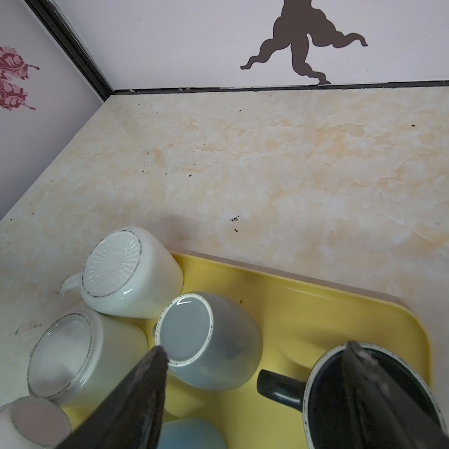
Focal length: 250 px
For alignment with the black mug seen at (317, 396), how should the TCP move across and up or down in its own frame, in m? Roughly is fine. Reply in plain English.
It's 0.04 m right and 0.08 m down in the gripper's frame.

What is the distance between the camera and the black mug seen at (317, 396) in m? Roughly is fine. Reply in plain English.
The depth is 0.16 m.

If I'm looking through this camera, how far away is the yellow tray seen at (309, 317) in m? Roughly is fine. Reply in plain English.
Its depth is about 0.28 m.

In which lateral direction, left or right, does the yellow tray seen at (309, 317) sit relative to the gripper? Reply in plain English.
Easy: right.

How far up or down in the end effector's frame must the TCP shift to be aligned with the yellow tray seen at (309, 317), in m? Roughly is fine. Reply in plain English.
Go 0.13 m down.

